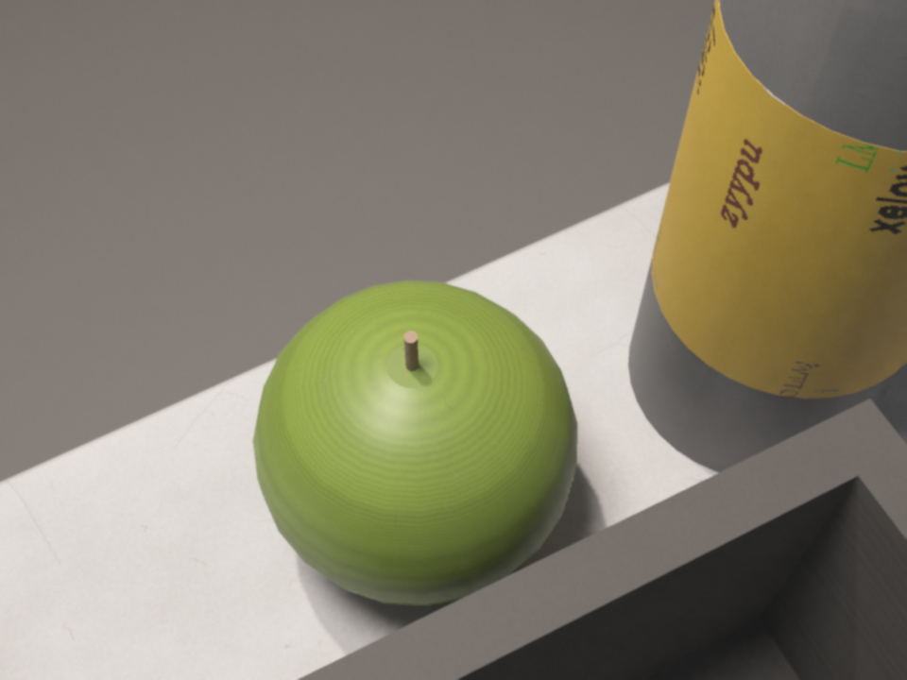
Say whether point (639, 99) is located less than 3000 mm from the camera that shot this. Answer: Yes.
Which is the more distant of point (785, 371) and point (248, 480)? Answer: Point (248, 480).
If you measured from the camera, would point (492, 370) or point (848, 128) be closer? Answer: Point (848, 128).
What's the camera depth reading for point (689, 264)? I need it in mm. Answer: 227 mm.
